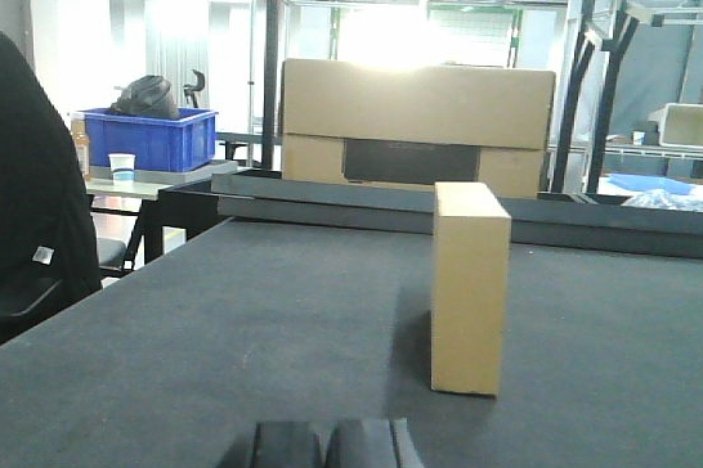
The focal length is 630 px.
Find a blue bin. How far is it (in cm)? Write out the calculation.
Position in the image: (179, 144)
Edge pixels: (149, 118), (149, 169)
Apparent size = 169 − 118 = 51 px
Physical size ≈ 14.3 cm
Distance = focal length × physical size ÷ apparent size = 630 × 14.3 ÷ 51 = 176.6 cm
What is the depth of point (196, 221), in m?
1.600
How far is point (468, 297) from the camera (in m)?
0.506
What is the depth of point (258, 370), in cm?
55.6
